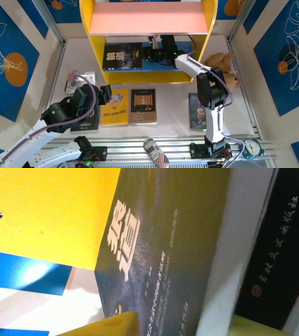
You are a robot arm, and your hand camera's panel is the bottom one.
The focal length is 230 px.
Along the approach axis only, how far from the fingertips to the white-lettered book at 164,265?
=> 0.014 metres
